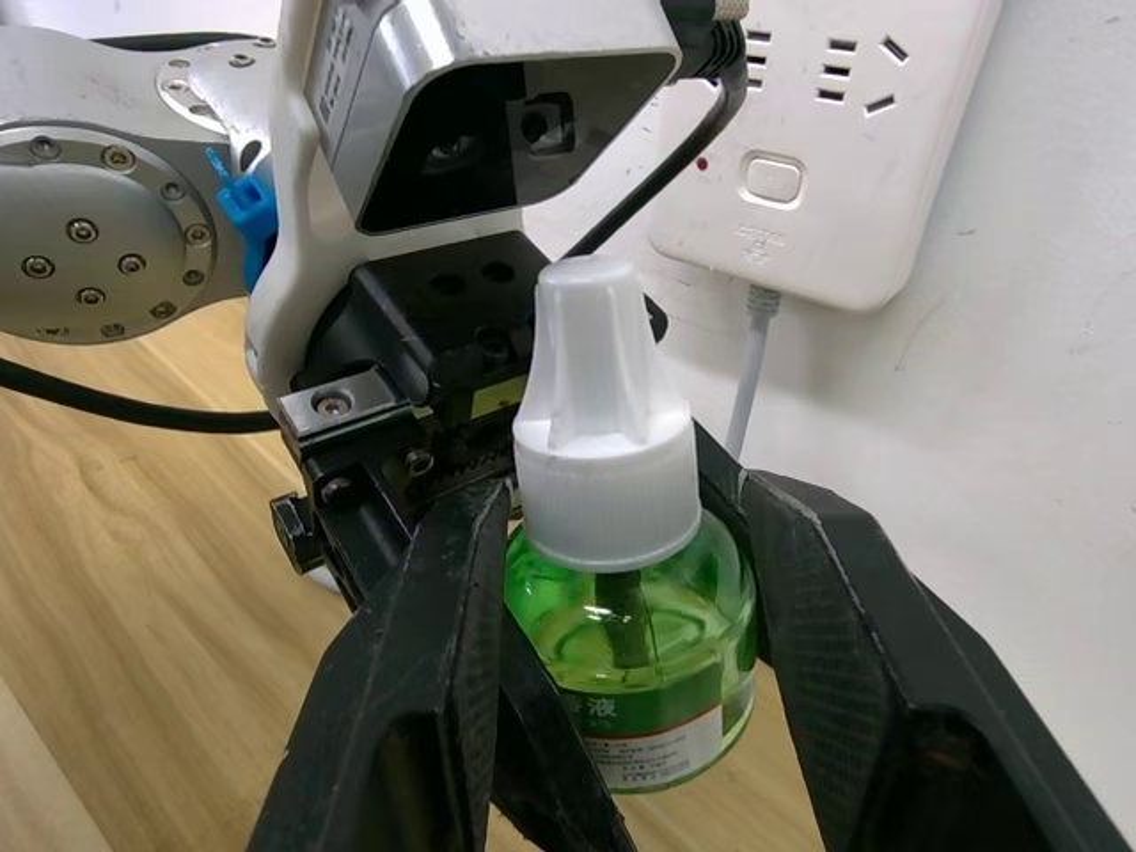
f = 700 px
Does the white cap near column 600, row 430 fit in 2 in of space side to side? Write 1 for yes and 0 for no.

1

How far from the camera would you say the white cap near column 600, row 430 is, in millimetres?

93 mm, roughly.

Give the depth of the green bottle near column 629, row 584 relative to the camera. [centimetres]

9.7 cm.

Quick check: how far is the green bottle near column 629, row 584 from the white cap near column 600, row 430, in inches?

About 0.9 in.

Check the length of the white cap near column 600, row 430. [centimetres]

I'd guess 4.2 cm.

